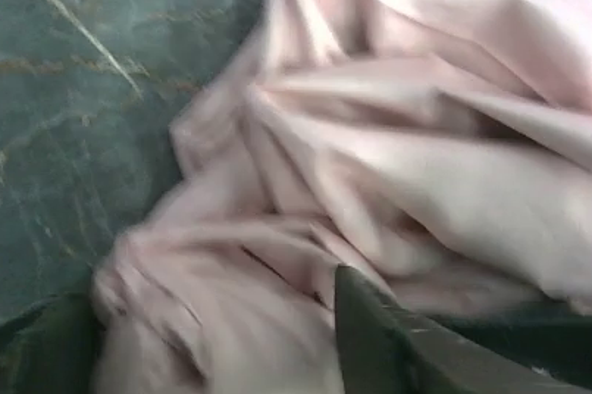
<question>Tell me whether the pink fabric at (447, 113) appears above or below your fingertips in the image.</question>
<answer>Above.</answer>
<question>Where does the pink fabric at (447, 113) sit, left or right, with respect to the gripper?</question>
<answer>Right.</answer>
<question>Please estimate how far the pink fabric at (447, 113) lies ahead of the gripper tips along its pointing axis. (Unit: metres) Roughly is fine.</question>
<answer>About 0.04 metres.</answer>
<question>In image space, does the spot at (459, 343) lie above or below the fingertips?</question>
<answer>Below.</answer>
